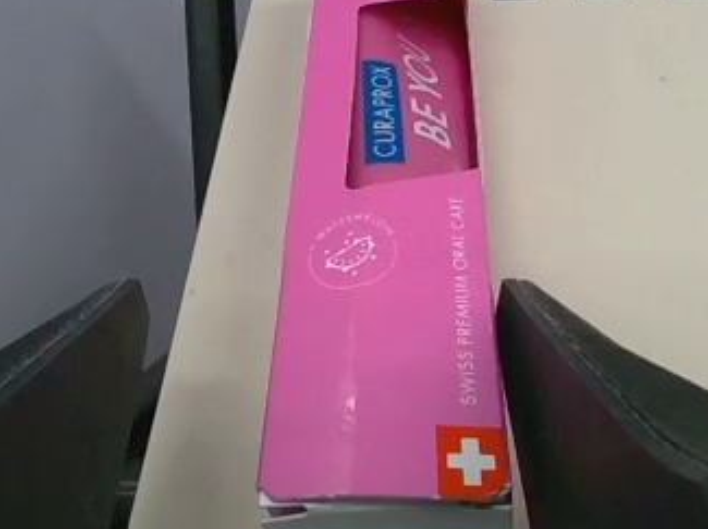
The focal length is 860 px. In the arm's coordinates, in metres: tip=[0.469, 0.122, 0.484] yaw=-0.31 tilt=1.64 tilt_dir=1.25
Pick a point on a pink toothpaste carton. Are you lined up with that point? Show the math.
Pink toothpaste carton: at (382, 453)
Spot straight below the gripper: (311, 298)
Offset right in the picture ≈ 0.013 m
Offset up in the picture ≈ -0.034 m
Picture right, in the arm's axes = (cos(yaw), sin(yaw)) = (cos(-0.31), sin(-0.31)) = (0.952, -0.305)
Picture up, in the arm's axes = (-sin(yaw), cos(yaw)) = (0.305, 0.952)
Move = offset right × picture right + offset up × picture up = 0.013 × (0.952, -0.305) + (-0.034) × (0.305, 0.952) = (0.002, -0.036) m
Target = tip + move = (0.469, 0.122) + (0.002, -0.036) = (0.471, 0.086) m
Distance to move = √(0.002² + (-0.036)²) = 0.036 m
Lined up (within 0.02 m)? 0.036 ≥ 0.02, so no
